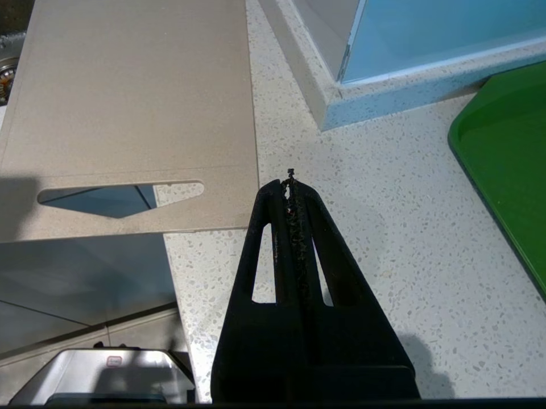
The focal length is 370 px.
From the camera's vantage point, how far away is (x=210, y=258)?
32.5 centimetres

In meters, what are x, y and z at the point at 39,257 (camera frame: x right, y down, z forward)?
(-0.340, 0.078, 0.511)

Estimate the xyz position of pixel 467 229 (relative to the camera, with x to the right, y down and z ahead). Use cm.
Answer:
(18.4, 2.4, 35.7)

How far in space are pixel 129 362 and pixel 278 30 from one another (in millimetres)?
794

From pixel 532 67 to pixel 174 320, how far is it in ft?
3.712

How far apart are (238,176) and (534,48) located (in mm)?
336

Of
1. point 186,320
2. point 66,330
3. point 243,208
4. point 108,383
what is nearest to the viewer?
point 186,320

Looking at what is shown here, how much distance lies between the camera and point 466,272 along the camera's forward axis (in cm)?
34.1

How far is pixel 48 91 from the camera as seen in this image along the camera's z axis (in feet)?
1.274

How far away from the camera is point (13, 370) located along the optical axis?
1.098 m

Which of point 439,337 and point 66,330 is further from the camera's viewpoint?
point 66,330

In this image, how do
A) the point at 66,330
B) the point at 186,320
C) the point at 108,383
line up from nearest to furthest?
1. the point at 186,320
2. the point at 108,383
3. the point at 66,330

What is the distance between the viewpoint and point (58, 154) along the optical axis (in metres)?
0.359

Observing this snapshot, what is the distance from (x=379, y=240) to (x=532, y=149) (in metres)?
0.201

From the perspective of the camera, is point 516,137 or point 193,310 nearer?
point 193,310

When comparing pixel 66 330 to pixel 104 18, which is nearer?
pixel 104 18

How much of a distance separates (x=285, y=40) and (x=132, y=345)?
3.558 ft

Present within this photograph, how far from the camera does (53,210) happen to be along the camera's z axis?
33.5cm

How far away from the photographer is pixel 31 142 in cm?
36.2

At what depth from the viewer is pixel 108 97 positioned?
1.279 feet

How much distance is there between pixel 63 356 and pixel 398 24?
995 mm

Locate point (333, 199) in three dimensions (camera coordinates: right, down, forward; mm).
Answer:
(58, -5, 361)

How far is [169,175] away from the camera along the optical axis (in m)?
0.357
